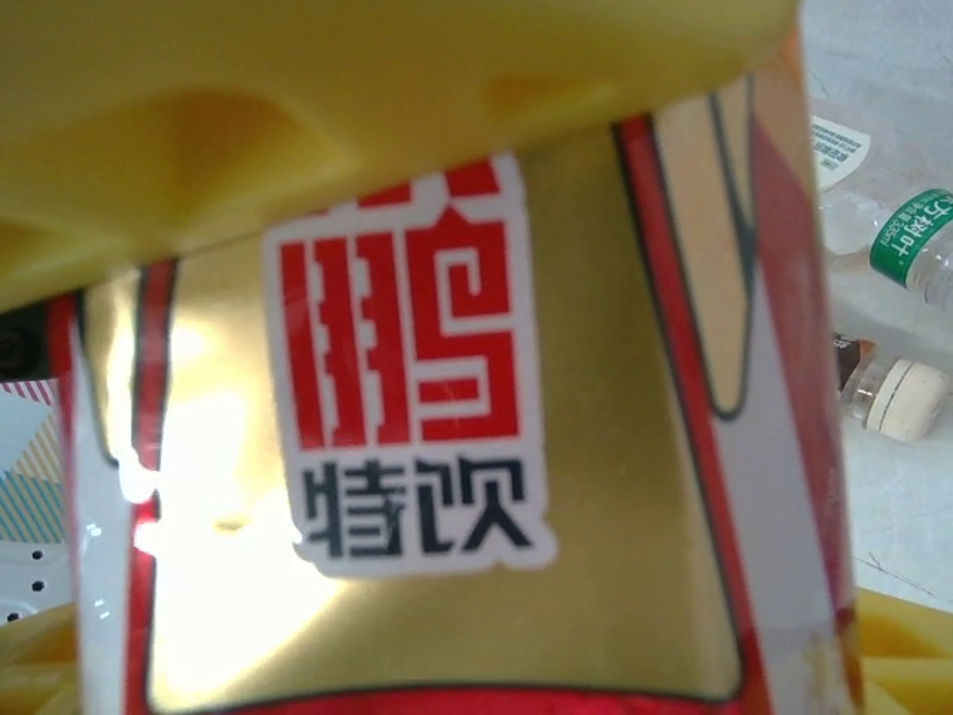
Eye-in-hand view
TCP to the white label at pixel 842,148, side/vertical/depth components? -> Move the gripper 16.5 cm to the right, 4.3 cm up and 20.9 cm forward.
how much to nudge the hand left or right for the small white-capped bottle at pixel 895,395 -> About 16.8 cm to the right, I think.
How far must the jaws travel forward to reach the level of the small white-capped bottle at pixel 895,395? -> The small white-capped bottle at pixel 895,395 is 13.4 cm ahead.
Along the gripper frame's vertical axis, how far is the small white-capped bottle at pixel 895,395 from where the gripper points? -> The up/down move of the end effector in its own frame that lines it up with the small white-capped bottle at pixel 895,395 is 4.2 cm down.
